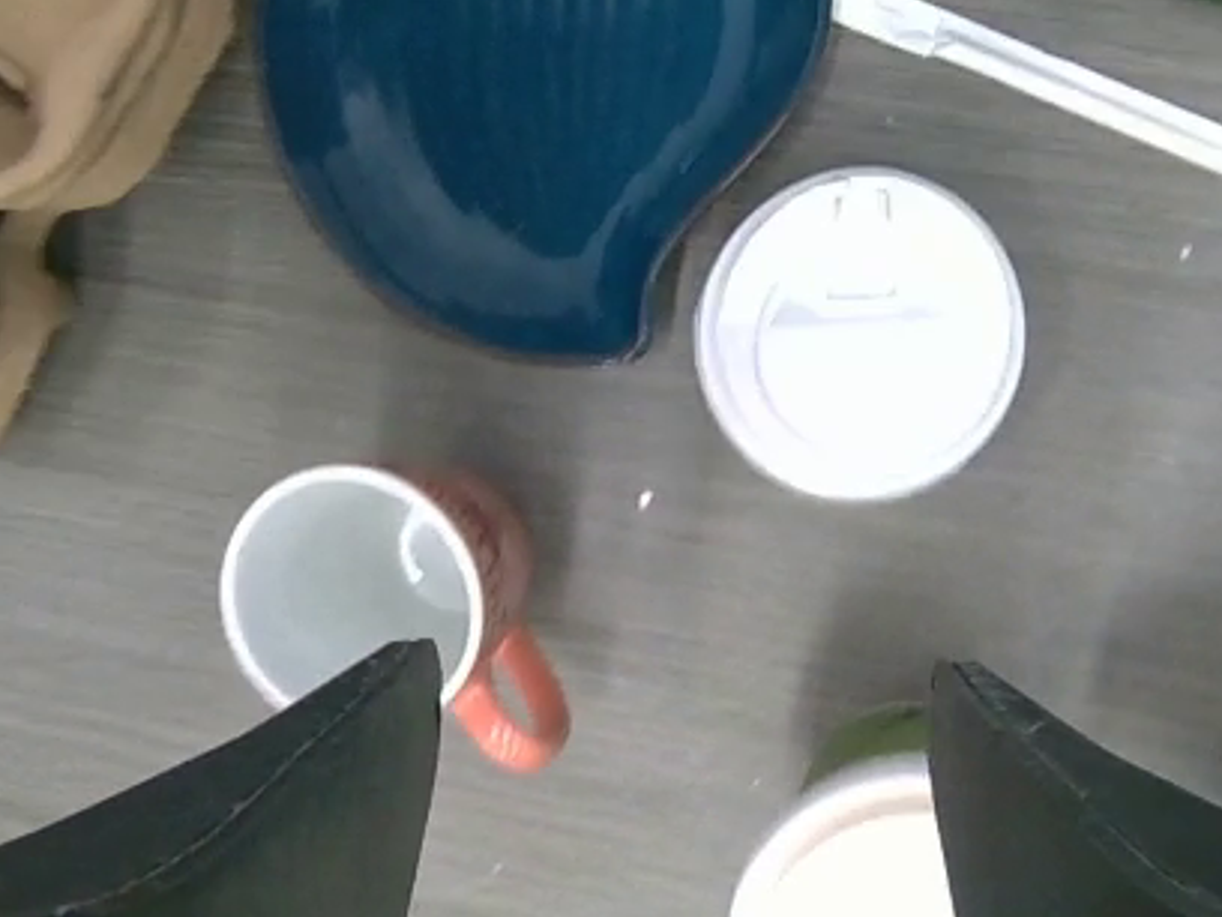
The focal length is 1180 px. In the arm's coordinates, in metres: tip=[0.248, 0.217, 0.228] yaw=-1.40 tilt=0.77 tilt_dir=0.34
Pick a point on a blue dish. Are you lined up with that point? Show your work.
Blue dish: at (531, 34)
Spot straight below the gripper: (805, 523)
Error right in the picture ≈ -0.077 m
Error up in the picture ≈ 0.140 m
Picture right, in the arm's axes = (cos(yaw), sin(yaw)) = (cos(-1.40), sin(-1.40)) = (0.170, -0.985)
Picture up, in the arm's axes = (-sin(yaw), cos(yaw)) = (0.985, 0.170)
Move = error right × picture right + error up × picture up = -0.077 × (0.170, -0.985) + 0.140 × (0.985, 0.170) = (0.125, 0.100) m
New position = tip + move = (0.248, 0.217) + (0.125, 0.100) = (0.373, 0.317) m
Length of the move = √(0.125² + 0.100²) = 0.160 m
Lined up (within 0.02 m)? 0.160 ≥ 0.02, so no
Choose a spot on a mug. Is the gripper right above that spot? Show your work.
Mug: at (351, 561)
Spot straight below the gripper: (805, 523)
Error right in the picture ≈ -0.129 m
Error up in the picture ≈ -0.010 m
Picture right, in the arm's axes = (cos(yaw), sin(yaw)) = (cos(-1.40), sin(-1.40)) = (0.170, -0.985)
Picture up, in the arm's axes = (-sin(yaw), cos(yaw)) = (0.985, 0.170)
Move = error right × picture right + error up × picture up = -0.129 × (0.170, -0.985) + (-0.010) × (0.985, 0.170) = (-0.032, 0.125) m
New position = tip + move = (0.248, 0.217) + (-0.032, 0.125) = (0.216, 0.342) m
Length of the move = √((-0.032)² + 0.125²) = 0.129 m
Lined up (within 0.02 m)? 0.129 ≥ 0.02, so no
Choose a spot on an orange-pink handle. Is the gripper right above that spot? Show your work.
Orange-pink handle: at (519, 747)
Spot straight below the gripper: (805, 523)
Error right in the picture ≈ -0.069 m
Error up in the picture ≈ -0.055 m
Picture right, in the arm's axes = (cos(yaw), sin(yaw)) = (cos(-1.40), sin(-1.40)) = (0.170, -0.985)
Picture up, in the arm's axes = (-sin(yaw), cos(yaw)) = (0.985, 0.170)
Move = error right × picture right + error up × picture up = -0.069 × (0.170, -0.985) + (-0.055) × (0.985, 0.170) = (-0.066, 0.059) m
New position = tip + move = (0.248, 0.217) + (-0.066, 0.059) = (0.182, 0.276) m
Length of the move = √((-0.066)² + 0.059²) = 0.089 m
Lined up (within 0.02 m)? 0.089 ≥ 0.02, so no
